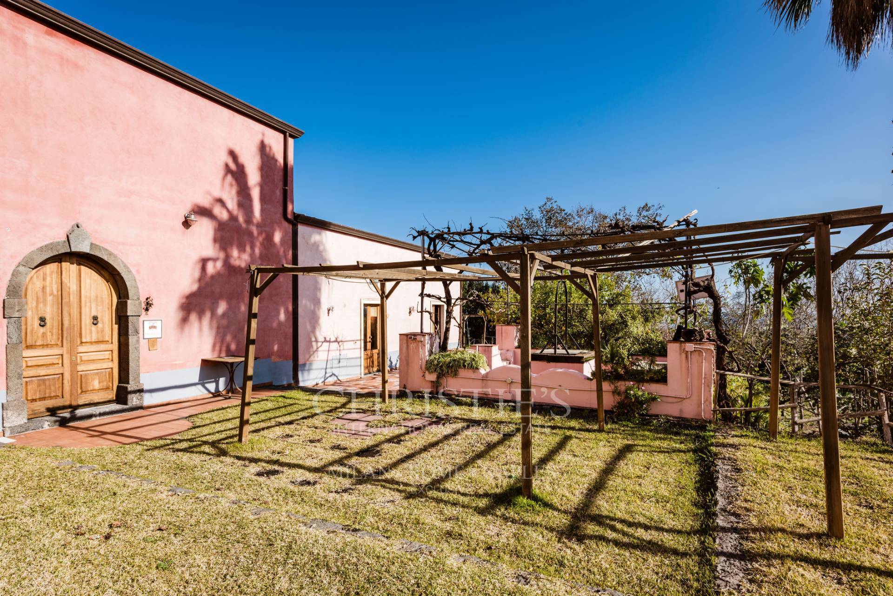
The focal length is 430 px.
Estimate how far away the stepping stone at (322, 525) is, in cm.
342.6
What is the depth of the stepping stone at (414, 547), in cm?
308.6
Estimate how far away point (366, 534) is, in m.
3.287
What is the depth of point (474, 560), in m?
2.932
